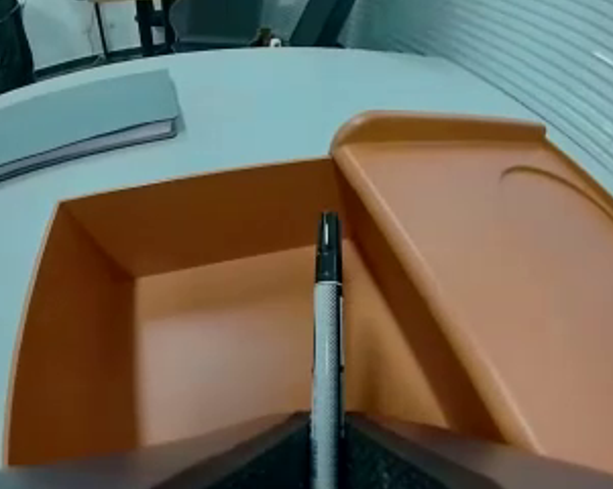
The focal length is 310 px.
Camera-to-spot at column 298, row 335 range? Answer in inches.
5.4

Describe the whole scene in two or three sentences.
A marker with a black cap is held by a gripper over an open, empty orange box on a pale table. An orange panel that looks like the box's lid rests at the right, and a grey notebook or folder lies on the table to the left. Dark furniture is partly visible in the background.

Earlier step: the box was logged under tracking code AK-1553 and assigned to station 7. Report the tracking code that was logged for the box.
The box was logged under tracking code AK-1553.

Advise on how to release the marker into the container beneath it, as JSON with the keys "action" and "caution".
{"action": "lower the marker into the open box, then open the jaws gently", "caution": "avoid hitting the box walls or the orange panel on the right"}

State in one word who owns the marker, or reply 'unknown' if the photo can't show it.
Unknown

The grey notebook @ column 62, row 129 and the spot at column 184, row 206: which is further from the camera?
grey notebook @ column 62, row 129

